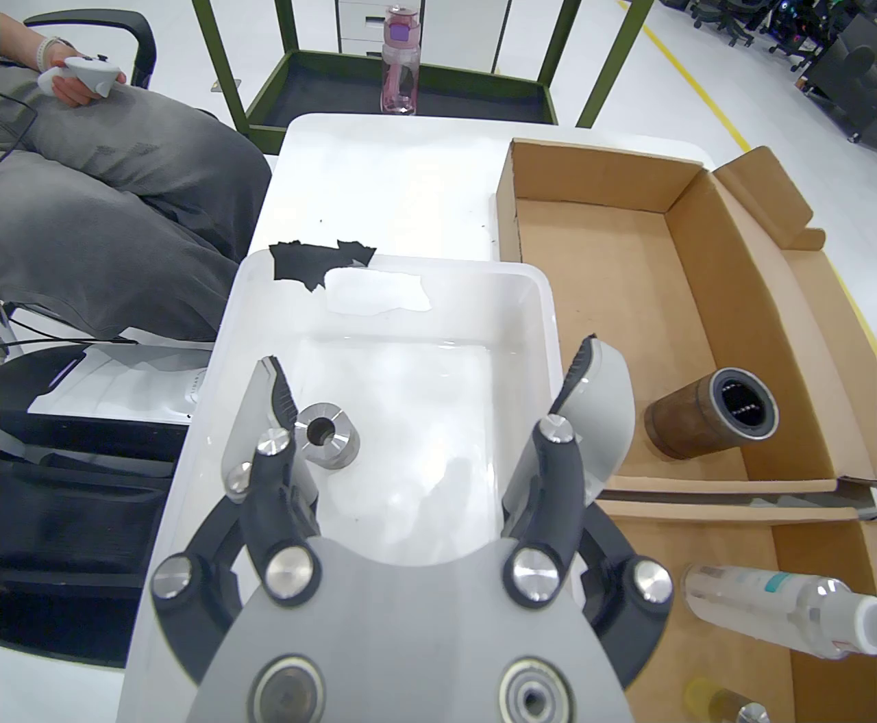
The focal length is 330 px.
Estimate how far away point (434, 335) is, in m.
0.29
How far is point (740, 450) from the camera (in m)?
0.27
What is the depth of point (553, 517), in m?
0.07
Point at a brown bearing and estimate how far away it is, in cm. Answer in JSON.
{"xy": [711, 412], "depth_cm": 20.7}
